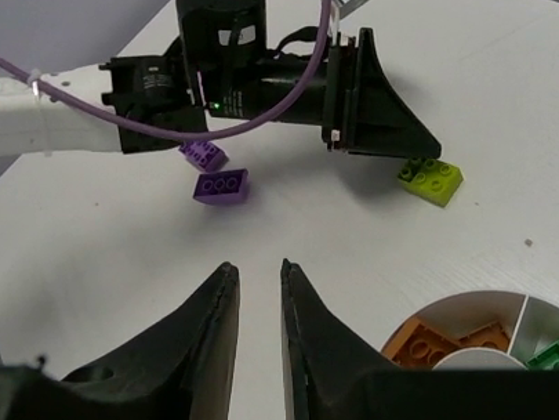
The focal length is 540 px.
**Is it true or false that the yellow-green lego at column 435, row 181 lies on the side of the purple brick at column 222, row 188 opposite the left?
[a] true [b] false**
a

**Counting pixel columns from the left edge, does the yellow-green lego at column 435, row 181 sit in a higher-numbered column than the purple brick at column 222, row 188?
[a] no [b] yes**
b

